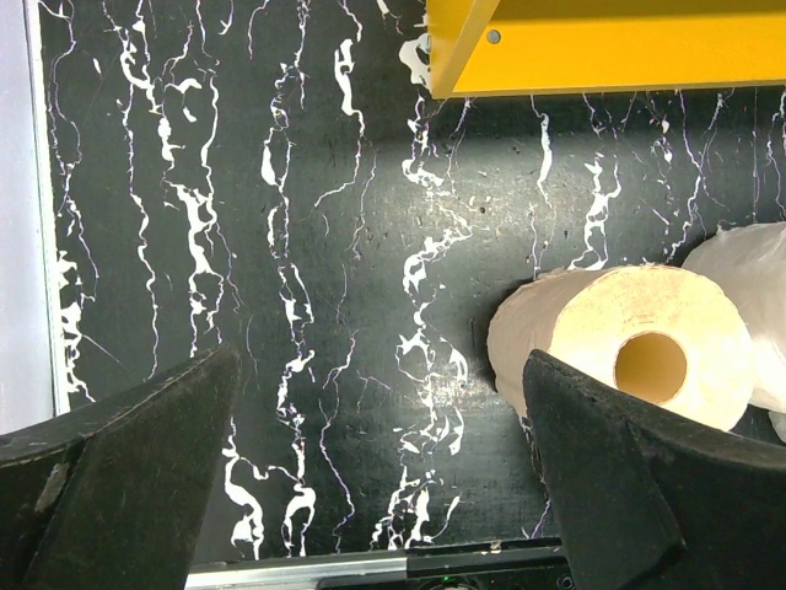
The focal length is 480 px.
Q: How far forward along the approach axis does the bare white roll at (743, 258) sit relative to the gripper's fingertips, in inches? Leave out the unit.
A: 5.1
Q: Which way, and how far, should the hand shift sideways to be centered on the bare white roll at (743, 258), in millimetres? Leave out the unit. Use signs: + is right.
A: +226
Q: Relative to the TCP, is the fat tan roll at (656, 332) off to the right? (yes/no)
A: yes
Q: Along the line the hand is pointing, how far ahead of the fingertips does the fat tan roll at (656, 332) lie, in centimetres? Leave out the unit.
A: 6.5
